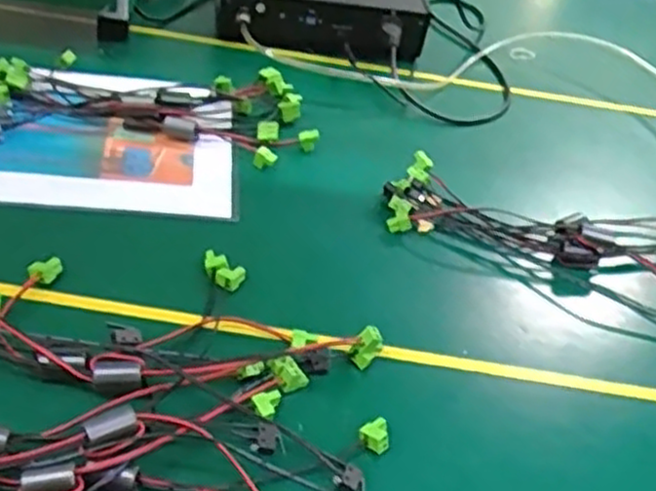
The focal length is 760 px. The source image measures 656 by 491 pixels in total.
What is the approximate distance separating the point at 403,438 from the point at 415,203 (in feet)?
0.792

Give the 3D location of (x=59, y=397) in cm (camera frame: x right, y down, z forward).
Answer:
(-16.3, 9.3, 45.6)

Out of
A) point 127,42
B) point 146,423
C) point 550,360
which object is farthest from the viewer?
point 127,42

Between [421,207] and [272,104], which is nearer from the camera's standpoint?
[421,207]

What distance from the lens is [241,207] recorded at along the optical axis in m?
0.634

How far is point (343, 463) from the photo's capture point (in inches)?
17.79

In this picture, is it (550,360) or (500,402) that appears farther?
(550,360)

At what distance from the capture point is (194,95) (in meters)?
0.725

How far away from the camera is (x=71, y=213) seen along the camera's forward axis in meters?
0.574

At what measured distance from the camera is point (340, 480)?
1.438 feet

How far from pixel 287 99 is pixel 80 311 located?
343 mm

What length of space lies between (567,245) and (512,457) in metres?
0.222

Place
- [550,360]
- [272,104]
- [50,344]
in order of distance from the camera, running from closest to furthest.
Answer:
[50,344] < [550,360] < [272,104]

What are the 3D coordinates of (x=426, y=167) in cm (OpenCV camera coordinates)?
(9.1, -7.3, 71.2)

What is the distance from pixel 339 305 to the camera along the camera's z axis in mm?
584

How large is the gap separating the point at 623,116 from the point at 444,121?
0.701 ft

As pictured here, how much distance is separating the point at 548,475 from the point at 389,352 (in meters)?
0.124

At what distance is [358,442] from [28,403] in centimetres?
20.2

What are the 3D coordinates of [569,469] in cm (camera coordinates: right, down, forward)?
(15.1, 14.0, 49.4)

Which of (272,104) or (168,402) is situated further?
(272,104)

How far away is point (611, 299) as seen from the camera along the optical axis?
2.095ft

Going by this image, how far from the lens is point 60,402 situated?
45.5 cm

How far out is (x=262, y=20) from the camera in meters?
0.865
